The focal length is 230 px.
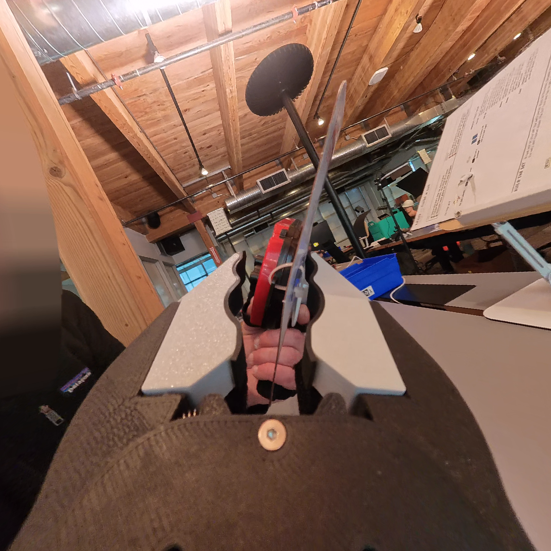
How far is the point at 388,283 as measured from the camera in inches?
29.31

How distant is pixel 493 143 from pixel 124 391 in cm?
57.1

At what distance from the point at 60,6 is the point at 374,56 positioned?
3.984 m

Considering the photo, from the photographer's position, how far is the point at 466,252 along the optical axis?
2466mm

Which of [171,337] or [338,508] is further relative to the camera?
[171,337]

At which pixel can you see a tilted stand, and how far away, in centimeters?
(488,143), 39.3 centimeters

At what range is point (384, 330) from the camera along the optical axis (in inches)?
3.15

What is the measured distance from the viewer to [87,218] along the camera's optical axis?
2.682 ft

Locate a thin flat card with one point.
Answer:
[320,190]

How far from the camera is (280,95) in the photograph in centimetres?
130.3

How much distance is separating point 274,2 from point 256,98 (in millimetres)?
1995

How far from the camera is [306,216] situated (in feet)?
0.368

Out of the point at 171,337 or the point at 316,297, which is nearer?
the point at 171,337

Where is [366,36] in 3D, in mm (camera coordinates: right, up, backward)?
(1310, 3424, -3313)

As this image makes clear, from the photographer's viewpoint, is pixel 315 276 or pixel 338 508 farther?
pixel 315 276

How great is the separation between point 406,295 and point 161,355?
0.709 m

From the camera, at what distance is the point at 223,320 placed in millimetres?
83

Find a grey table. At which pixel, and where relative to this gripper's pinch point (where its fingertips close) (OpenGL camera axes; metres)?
(465, 373), offset (0.248, -0.143, -0.150)

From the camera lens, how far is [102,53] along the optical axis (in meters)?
2.077

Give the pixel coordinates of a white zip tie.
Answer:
(282, 278)

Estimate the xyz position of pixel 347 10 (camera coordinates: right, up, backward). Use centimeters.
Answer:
(86.0, 318.1, -277.8)
